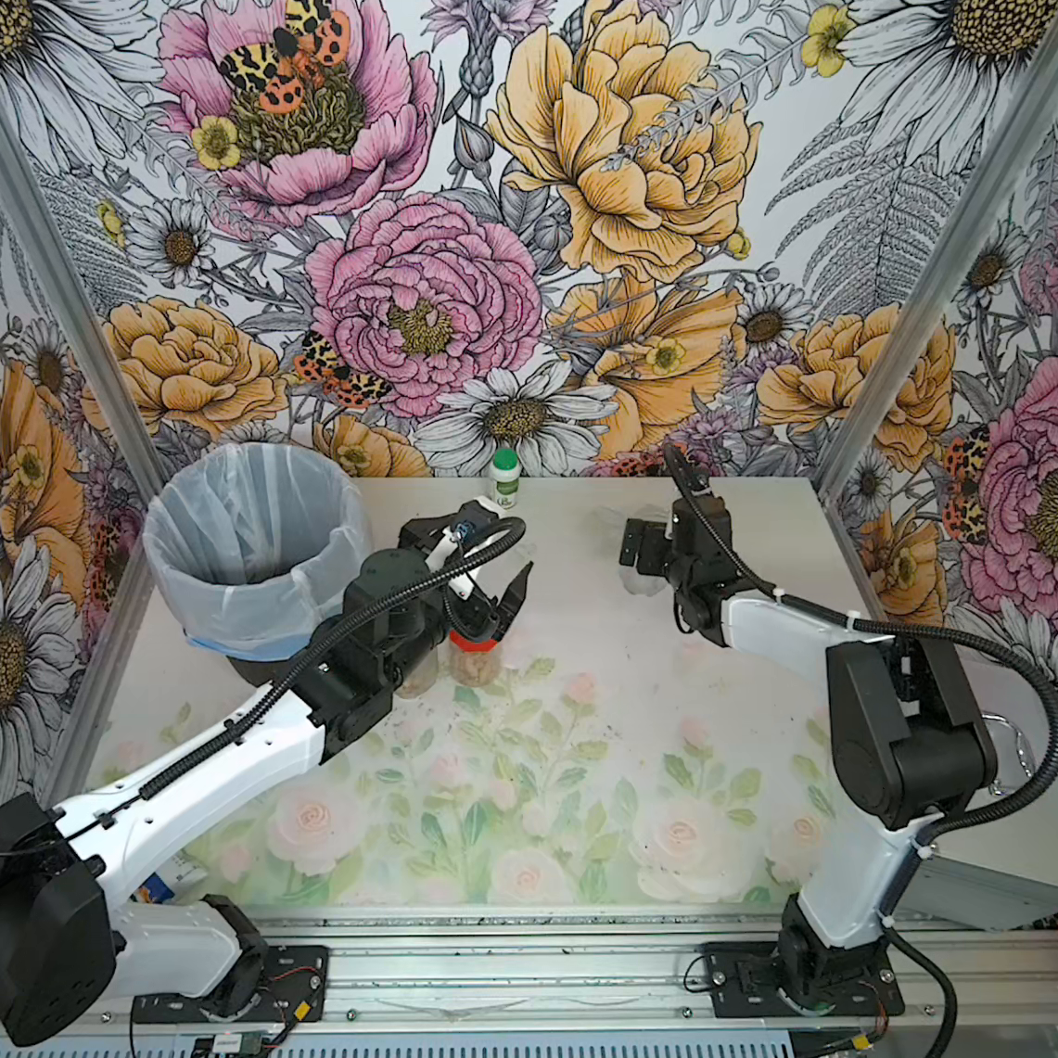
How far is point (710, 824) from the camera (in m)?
0.87
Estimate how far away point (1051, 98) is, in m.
0.79
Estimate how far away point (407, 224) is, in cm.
92.6
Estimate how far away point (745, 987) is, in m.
0.74
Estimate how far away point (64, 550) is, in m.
0.99
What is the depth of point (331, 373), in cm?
110.0
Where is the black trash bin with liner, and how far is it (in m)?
(252, 548), 0.982 m
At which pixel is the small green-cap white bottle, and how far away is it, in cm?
(506, 464), 114.9 cm
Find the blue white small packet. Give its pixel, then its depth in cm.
(152, 890), 78.7 cm
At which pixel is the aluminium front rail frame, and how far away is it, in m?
(410, 1005), 0.745 m
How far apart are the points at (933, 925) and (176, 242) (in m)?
1.26
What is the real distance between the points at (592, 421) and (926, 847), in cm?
79.0
